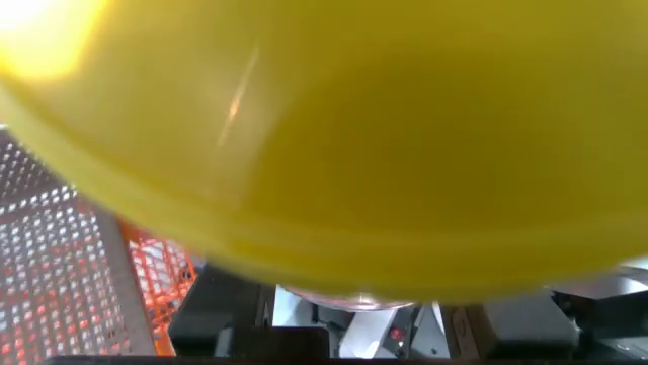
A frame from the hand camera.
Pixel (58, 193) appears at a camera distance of 33.9 centimetres.
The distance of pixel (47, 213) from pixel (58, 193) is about 2.2 centimetres.
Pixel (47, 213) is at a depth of 33.2 centimetres.
